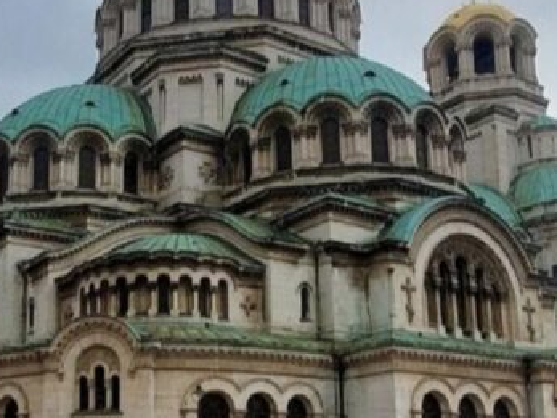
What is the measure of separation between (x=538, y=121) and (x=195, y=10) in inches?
929

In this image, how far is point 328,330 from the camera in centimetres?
4042

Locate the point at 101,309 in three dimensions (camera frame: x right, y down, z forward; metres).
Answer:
(-6.81, 3.86, 39.98)

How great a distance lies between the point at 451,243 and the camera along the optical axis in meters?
42.8

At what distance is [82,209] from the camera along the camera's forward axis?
154 feet

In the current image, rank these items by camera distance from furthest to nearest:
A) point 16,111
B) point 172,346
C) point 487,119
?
point 487,119 → point 16,111 → point 172,346

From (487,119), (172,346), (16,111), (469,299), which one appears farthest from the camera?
(487,119)

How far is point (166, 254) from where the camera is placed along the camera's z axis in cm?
3888

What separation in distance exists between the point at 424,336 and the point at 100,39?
29.5m

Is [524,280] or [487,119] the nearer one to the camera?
[524,280]

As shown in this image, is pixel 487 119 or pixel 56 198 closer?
pixel 56 198

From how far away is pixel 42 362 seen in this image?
1445 inches

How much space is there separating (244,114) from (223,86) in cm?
377

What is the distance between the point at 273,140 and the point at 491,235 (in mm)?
10566

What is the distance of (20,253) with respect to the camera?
45.1 meters

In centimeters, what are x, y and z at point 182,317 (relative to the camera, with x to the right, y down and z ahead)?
(-356, 399, 3827)

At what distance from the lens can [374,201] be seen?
43920 mm

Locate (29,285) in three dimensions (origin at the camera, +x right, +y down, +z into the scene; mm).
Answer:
(-10694, 3267, 44547)

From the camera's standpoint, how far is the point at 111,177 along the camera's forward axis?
4837 centimetres

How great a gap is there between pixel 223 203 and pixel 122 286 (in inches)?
388

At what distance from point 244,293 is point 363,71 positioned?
1295 cm

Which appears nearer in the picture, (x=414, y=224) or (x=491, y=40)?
(x=414, y=224)

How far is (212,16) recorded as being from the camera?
177 ft
